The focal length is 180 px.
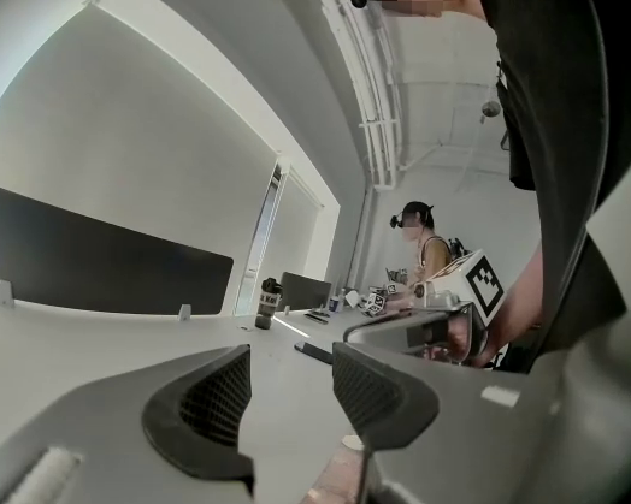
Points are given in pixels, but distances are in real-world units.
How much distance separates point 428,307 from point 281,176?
1.278m

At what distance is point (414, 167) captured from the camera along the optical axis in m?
3.068

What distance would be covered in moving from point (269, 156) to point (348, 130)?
137.6 centimetres

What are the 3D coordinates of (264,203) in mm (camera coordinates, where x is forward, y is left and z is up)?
(1047, 304, 293)

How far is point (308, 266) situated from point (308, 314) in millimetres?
625

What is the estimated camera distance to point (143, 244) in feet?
1.199

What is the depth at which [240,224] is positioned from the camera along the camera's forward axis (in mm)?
902

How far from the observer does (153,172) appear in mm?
473

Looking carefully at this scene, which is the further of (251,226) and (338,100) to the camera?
(338,100)

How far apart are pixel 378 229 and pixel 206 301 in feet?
9.739

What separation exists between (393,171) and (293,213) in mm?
1980

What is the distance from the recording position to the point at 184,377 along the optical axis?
4.7 cm

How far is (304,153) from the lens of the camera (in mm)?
1088

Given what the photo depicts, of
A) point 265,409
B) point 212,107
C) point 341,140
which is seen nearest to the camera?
point 265,409

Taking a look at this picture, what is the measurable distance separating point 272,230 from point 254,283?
0.375 meters

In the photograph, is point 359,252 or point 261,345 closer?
point 261,345

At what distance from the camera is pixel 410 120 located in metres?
2.405

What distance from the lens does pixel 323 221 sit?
1.786 metres

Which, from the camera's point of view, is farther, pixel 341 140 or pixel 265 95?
pixel 341 140

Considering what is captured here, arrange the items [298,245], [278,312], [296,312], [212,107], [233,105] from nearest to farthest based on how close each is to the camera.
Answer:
1. [212,107]
2. [233,105]
3. [278,312]
4. [296,312]
5. [298,245]

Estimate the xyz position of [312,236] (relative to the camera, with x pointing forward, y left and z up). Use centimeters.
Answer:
(176.4, 2.8, 15.3)

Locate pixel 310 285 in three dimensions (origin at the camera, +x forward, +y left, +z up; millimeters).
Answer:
(1259, 37, -237)

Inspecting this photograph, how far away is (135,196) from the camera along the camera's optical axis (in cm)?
43.1
